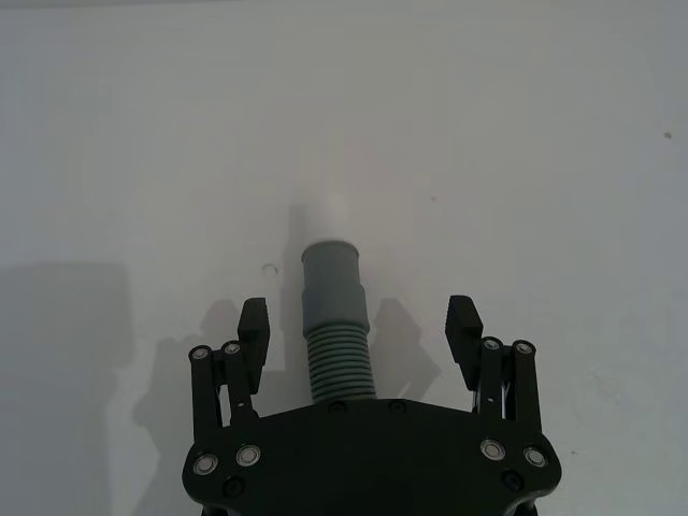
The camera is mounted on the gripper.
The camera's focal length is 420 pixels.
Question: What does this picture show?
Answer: A black two-fingered gripper is open around the end of a grey-green ribbed hose with a smooth cuff, against a plain pale surface.

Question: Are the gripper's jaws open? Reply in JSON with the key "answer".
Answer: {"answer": "yes"}

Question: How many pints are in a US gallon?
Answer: 8 pints

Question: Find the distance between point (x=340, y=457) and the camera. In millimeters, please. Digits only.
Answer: 104

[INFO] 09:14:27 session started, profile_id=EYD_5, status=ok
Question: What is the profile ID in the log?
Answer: The profile ID is EYD_5.

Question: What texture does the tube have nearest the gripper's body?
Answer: Ridged rings

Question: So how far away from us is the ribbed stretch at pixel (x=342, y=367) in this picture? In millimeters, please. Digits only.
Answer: 153

